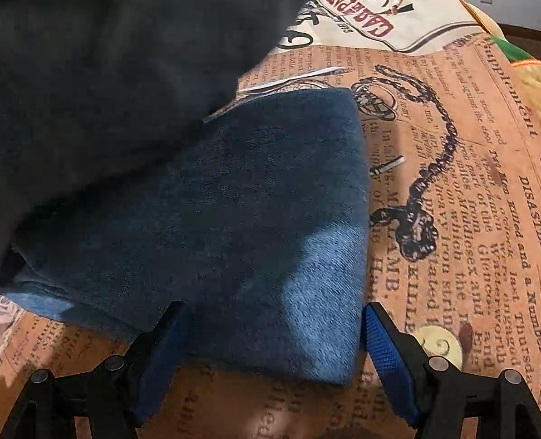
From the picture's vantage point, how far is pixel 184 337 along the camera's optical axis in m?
0.097

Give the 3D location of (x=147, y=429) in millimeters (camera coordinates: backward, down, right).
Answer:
(-82, 85, -51)

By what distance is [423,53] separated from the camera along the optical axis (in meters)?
0.246

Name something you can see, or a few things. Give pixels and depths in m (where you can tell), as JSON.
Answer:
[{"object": "pants", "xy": [260, 218], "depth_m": 0.130}, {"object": "fabric", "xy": [101, 51]}, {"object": "cover", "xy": [487, 209], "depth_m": 0.133}]

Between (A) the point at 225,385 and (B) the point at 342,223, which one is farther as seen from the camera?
(B) the point at 342,223

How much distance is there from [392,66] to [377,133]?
12.8cm

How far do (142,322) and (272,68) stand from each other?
0.944ft

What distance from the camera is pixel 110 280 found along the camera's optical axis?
0.400 feet

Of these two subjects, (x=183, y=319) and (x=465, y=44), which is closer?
(x=183, y=319)

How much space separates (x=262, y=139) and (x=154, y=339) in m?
0.117

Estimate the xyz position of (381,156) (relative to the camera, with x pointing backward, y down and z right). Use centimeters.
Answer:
(-16.5, -4.1, 6.9)

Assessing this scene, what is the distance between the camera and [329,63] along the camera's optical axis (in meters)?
0.262

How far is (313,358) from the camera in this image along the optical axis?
91 millimetres

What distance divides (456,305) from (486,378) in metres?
0.051

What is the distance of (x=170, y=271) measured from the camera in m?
0.122

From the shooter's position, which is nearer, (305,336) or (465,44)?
(305,336)

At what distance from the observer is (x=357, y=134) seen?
0.148 meters

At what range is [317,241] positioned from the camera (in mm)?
114
